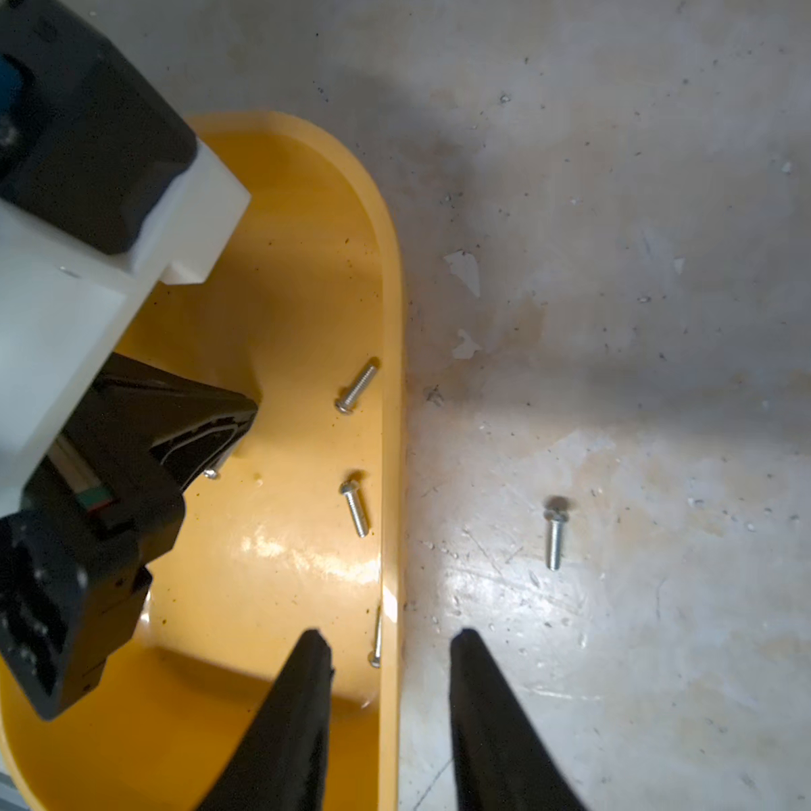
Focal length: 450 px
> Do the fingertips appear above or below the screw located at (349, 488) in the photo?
below
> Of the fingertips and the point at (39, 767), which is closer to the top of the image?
the fingertips
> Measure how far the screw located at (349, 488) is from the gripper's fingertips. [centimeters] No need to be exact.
10 cm
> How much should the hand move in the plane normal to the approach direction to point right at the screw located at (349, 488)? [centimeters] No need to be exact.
left: 1 cm and down: 3 cm
